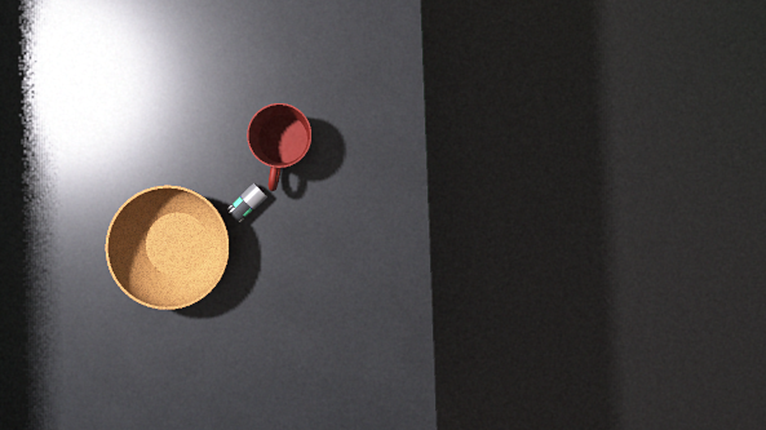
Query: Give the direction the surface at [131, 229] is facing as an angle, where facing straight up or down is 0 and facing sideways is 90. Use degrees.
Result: 52°.
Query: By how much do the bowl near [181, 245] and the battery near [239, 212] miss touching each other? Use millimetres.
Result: 15 mm.
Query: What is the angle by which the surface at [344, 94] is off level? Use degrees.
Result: 0°.
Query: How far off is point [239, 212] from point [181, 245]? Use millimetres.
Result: 95 mm.
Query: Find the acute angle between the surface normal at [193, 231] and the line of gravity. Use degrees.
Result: 0°.
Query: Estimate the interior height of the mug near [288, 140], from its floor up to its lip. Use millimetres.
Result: 56 mm.
